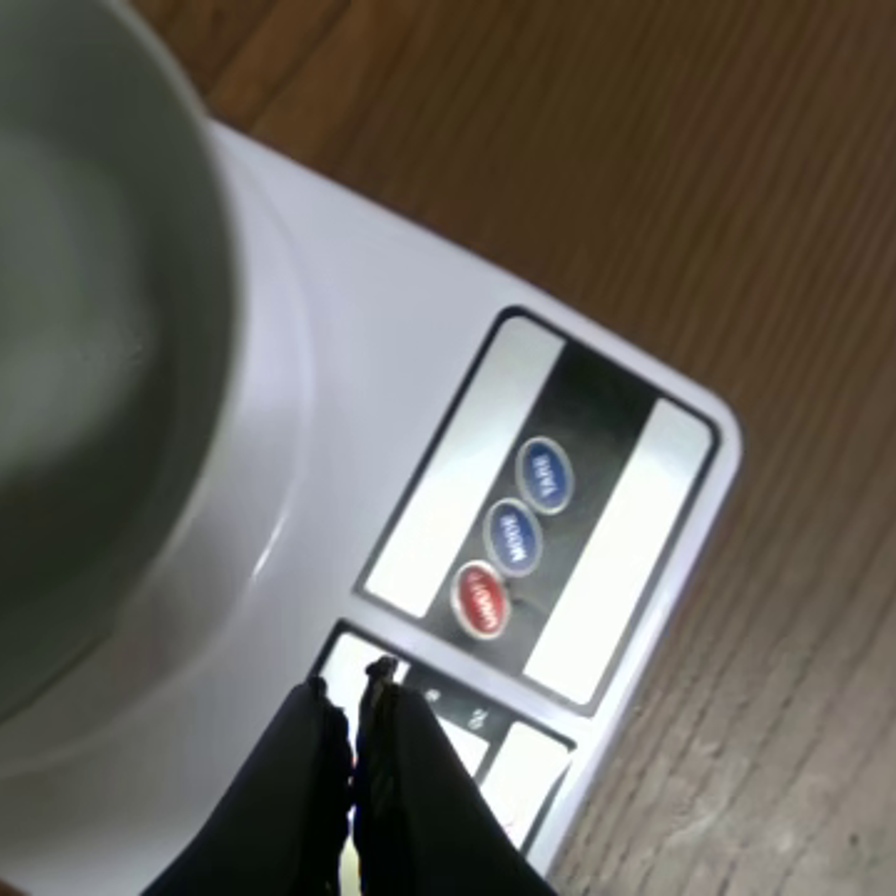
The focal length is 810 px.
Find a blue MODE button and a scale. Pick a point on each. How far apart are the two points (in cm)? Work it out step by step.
Blue MODE button: pixel (541, 459), depth ≈ 16.7 cm
Scale: pixel (476, 464), depth ≈ 16.6 cm
Offset across the image ≈ 1.4 cm
Depth offset = 16.7 − 16.6 = 0.1 cm
Distance = √(offset across the image² + depth offset²) = √(1.4² + 0.1²) = 1.4 cm
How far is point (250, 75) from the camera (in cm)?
19.8
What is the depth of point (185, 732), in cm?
15.5
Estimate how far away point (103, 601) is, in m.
0.110
